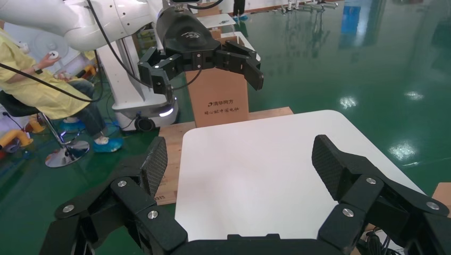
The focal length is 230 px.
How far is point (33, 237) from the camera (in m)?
1.464
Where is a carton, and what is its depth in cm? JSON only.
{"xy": [220, 101], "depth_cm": 152.1}
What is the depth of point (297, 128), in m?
0.797
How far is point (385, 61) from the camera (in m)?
2.733
